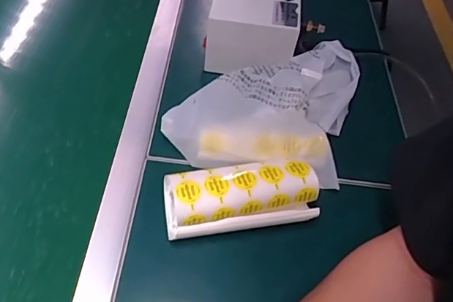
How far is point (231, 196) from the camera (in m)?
0.450
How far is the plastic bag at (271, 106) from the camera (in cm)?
58.1
